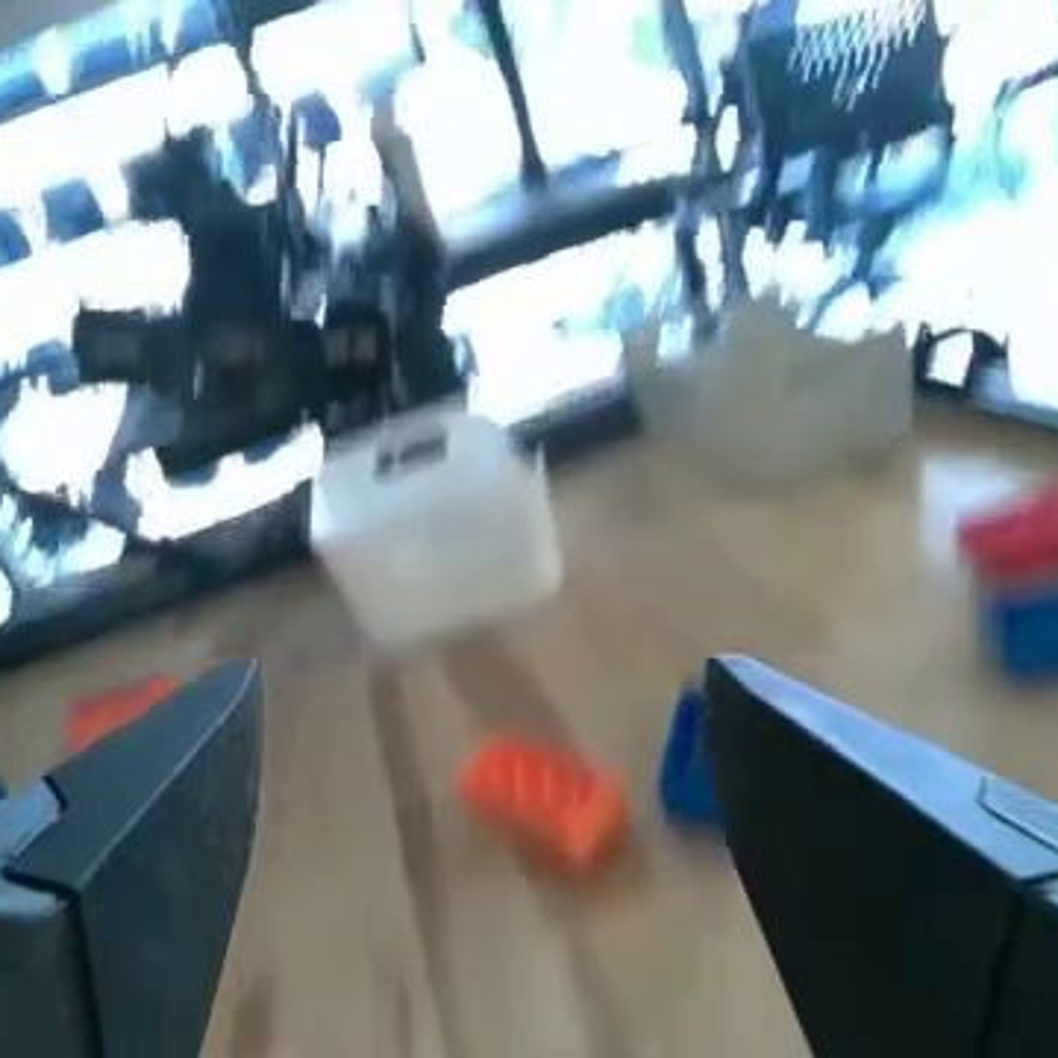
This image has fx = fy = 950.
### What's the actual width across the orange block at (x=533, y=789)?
about 3.9cm

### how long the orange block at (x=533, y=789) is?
about 6.8cm

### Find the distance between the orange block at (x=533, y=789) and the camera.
about 37.2cm

